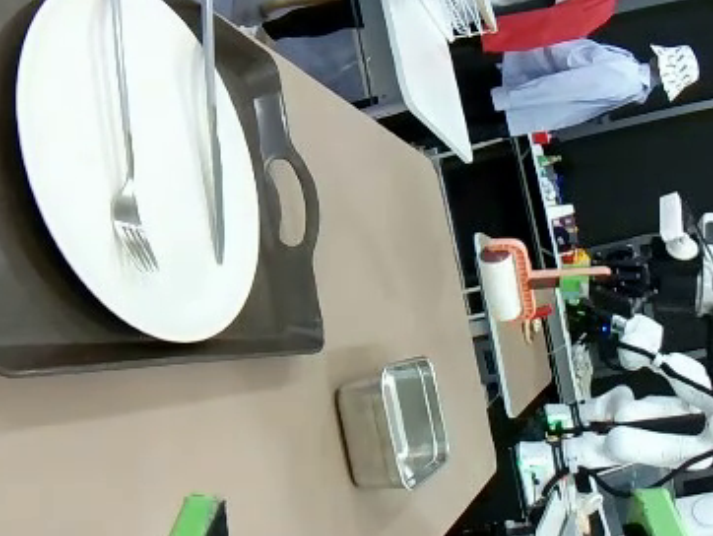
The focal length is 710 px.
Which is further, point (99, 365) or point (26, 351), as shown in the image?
point (99, 365)

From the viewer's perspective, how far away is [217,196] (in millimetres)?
533

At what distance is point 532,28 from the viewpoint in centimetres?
252.2

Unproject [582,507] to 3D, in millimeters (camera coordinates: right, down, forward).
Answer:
(919, 982, 2724)

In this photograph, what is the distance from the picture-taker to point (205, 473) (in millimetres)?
468

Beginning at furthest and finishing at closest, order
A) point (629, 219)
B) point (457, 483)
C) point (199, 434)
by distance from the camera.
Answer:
point (629, 219) → point (457, 483) → point (199, 434)

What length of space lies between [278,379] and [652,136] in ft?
15.111

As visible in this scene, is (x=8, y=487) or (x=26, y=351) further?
(x=26, y=351)

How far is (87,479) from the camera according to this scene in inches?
14.37

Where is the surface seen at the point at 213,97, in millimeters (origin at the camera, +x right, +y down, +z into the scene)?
(-112, -133, 541)

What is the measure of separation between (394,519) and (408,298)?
1.093ft

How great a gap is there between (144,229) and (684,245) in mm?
651

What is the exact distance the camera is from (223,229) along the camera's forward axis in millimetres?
530

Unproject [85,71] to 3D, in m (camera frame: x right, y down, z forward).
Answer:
(-0.170, -0.123, 0.416)

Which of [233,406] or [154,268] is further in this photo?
[233,406]

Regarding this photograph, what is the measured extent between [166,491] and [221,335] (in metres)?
0.137

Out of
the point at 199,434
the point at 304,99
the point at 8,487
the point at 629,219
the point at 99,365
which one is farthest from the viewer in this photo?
the point at 629,219

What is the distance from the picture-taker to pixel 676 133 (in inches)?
177.22

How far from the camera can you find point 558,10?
2.439 metres

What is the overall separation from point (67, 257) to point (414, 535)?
0.585 m

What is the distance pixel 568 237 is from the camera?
4.936 m

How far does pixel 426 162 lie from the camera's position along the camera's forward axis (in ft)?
4.191

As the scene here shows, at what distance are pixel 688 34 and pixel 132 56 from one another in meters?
4.852
